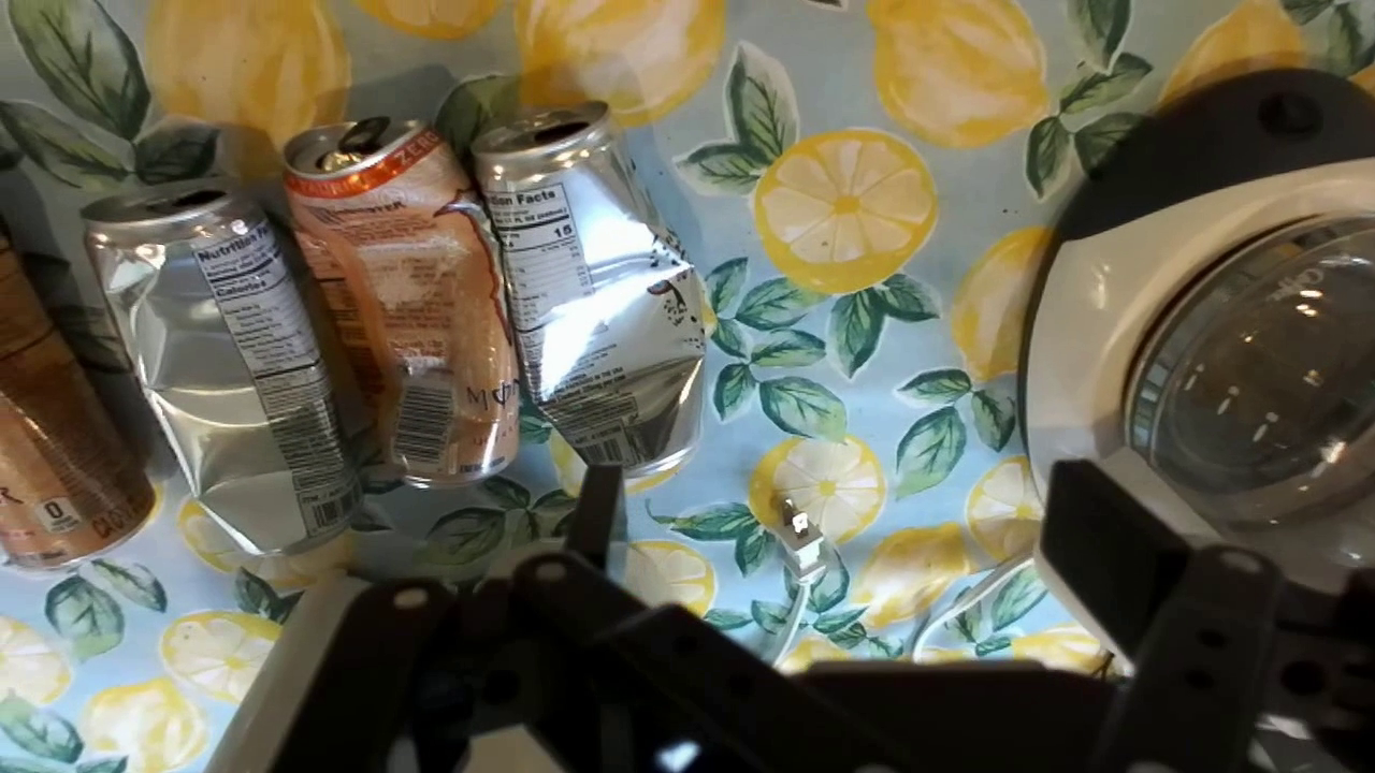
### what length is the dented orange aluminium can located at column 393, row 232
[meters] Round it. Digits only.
0.15

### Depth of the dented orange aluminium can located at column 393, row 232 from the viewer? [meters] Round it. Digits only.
0.30

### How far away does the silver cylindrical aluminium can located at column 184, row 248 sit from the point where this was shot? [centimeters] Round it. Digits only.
28

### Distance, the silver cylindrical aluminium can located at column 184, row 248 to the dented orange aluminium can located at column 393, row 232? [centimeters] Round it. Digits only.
7

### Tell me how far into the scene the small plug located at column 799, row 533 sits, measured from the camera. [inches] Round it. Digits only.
16

